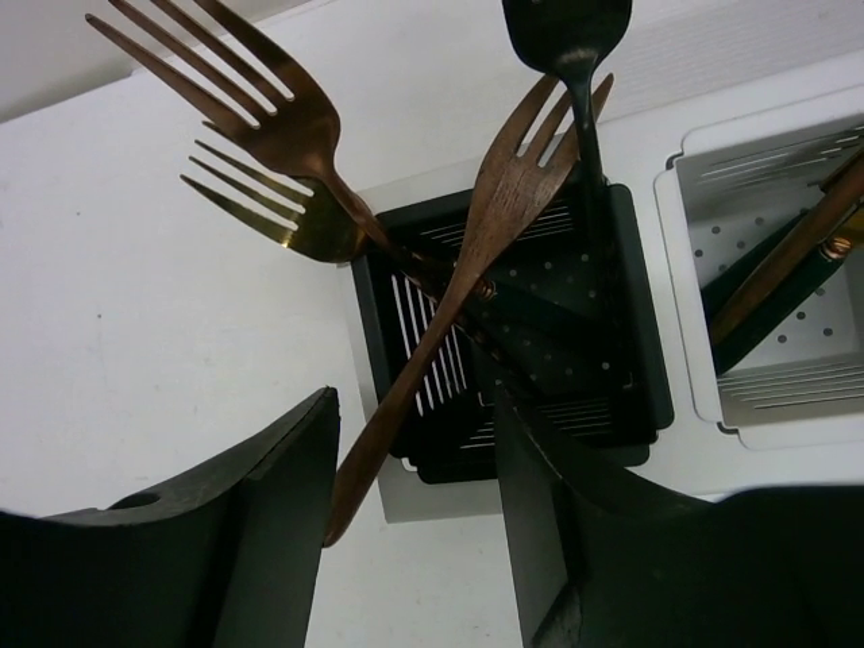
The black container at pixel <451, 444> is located 39 mm from the end effector's fingertips.
